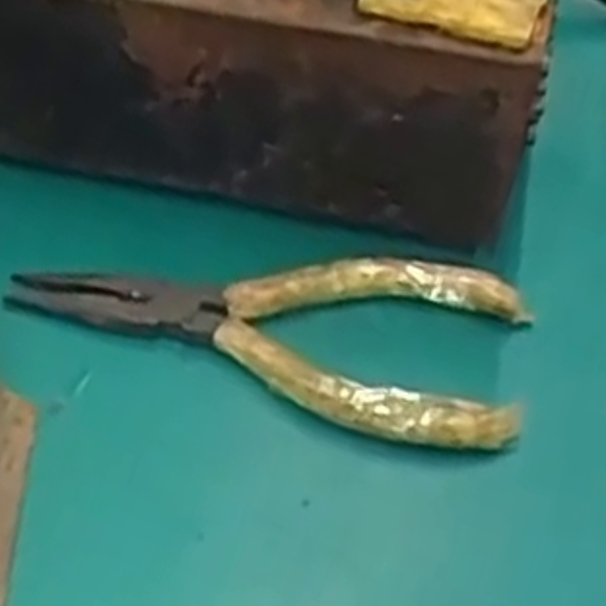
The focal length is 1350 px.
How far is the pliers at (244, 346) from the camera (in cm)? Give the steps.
Opposite edges: (39, 274), (521, 327)
True size parallel to the image plane ≈ 12.5 cm
Size in pixels = √((521 - 39)² + (327 - 274)²) = 485 px
Depth = focal length × true size / size in pixels = 1350 × 12.5 / 485 = 34.8 cm
